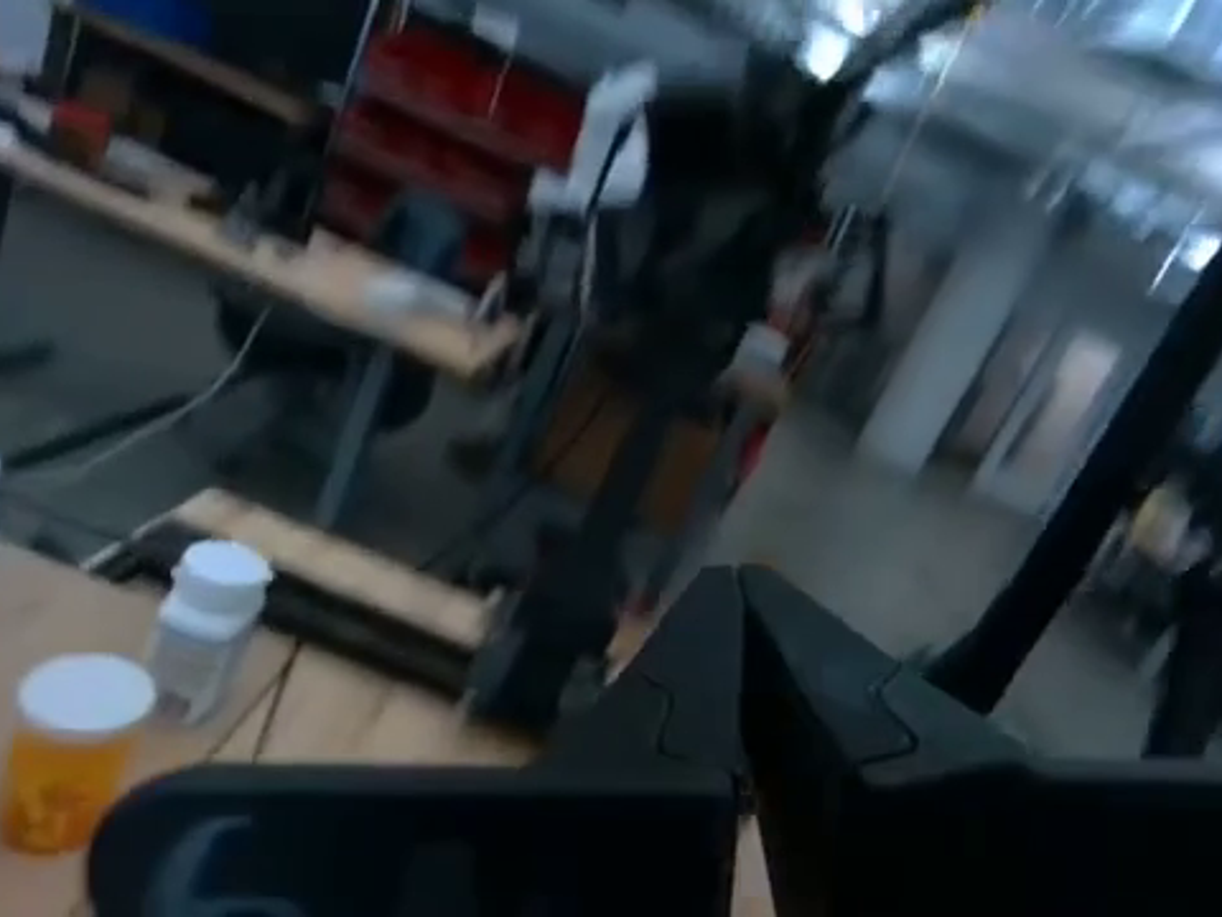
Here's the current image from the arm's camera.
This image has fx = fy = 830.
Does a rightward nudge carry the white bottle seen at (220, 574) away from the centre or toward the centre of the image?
toward the centre
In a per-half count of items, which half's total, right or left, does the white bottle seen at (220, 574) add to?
left
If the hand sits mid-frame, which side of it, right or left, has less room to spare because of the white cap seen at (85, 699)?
left
